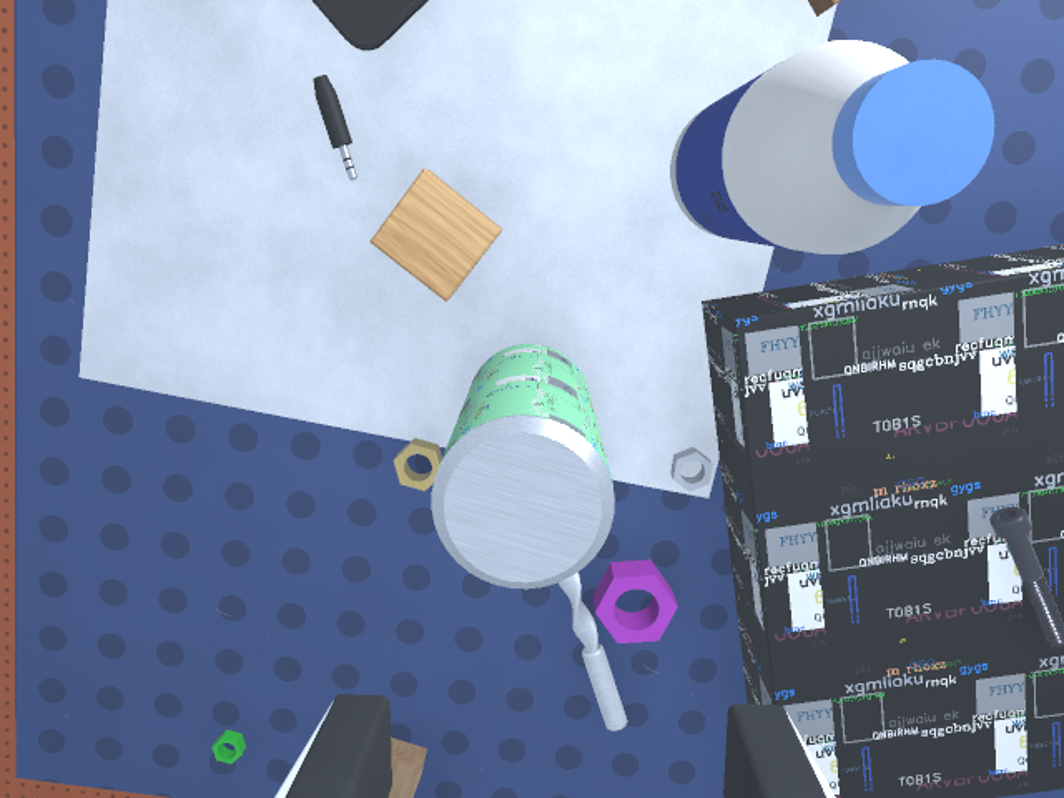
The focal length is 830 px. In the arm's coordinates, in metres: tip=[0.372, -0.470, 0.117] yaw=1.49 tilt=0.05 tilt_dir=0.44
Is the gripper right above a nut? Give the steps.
Nut: pixel (409, 474)
Where the gripper would land: (551, 560)
Gap right in the image ≈ -0.062 m
Gap up in the image ≈ -0.016 m, ignoring height (the point only appears above the landing spot because of the viewpoint)
Image right, in the arm's axes = (cos(yaw), sin(yaw)) = (cos(1.49), sin(1.49)) = (0.081, 0.997)
Image up, in the arm's axes = (-sin(yaw), cos(yaw)) = (-0.997, 0.081)
Move = gap right × image right + gap up × image up = -0.062 × (0.081, 0.997) + (-0.016) × (-0.997, 0.081) = (0.011, -0.063) m
Goal = tip + move = (0.372, -0.470) + (0.011, -0.063) = (0.383, -0.533) m
Length of the move = √(0.011² + (-0.063)²) = 0.064 m
Lined up (within 0.02 m)? 0.064 ≥ 0.02, so no
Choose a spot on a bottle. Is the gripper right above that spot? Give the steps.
Bottle: pixel (832, 150)
Where the gripper would land: (551, 560)
Gap right in the image ≈ 0.065 m
Gap up in the image ≈ 0.113 m
Image right, in the arm's axes = (cos(yaw), sin(yaw)) = (cos(1.49), sin(1.49)) = (0.081, 0.997)
Image up, in the arm's axes = (-sin(yaw), cos(yaw)) = (-0.997, 0.081)
Move = gap right × image right + gap up × image up = 0.065 × (0.081, 0.997) + 0.113 × (-0.997, 0.081) = (-0.107, 0.074) m
Goal = tip + move = (0.372, -0.470) + (-0.107, 0.074) = (0.265, -0.396) m
Length of the move = √((-0.107)² + 0.074²) = 0.130 m
Lined up (within 0.02 m)? 0.130 ≥ 0.02, so no
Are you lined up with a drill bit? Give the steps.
Drill bit: pixel (594, 657)
Where the gripper would land: (551, 560)
Gap right in the image ≈ 0.021 m
Gap up in the image ≈ -0.103 m
Image right, in the arm's axes = (cos(yaw), sin(yaw)) = (cos(1.49), sin(1.49)) = (0.081, 0.997)
Image up, in the arm's axes = (-sin(yaw), cos(yaw)) = (-0.997, 0.081)
Move = gap right × image right + gap up × image up = 0.021 × (0.081, 0.997) + (-0.103) × (-0.997, 0.081) = (0.104, 0.013) m
Goal = tip + move = (0.372, -0.470) + (0.104, 0.013) = (0.476, -0.457) m
Length of the move = √(0.104² + 0.013²) = 0.105 m
Lined up (within 0.02 m)? 0.105 ≥ 0.02, so no
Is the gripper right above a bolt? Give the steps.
Bolt: pixel (1029, 569)
Where the gripper would land: (551, 560)
Gap right in the image ≈ 0.176 m
Gap up in the image ≈ -0.030 m
Image right, in the arm's axes = (cos(yaw), sin(yaw)) = (cos(1.49), sin(1.49)) = (0.081, 0.997)
Image up, in the arm's axes = (-sin(yaw), cos(yaw)) = (-0.997, 0.081)
Move = gap right × image right + gap up × image up = 0.176 × (0.081, 0.997) + (-0.030) × (-0.997, 0.081) = (0.044, 0.173) m
Goal = tip + move = (0.372, -0.470) + (0.044, 0.173) = (0.416, -0.297) m
Length of the move = √(0.044² + 0.173²) = 0.179 m
Lined up (within 0.02 m)? 0.179 ≥ 0.02, so no
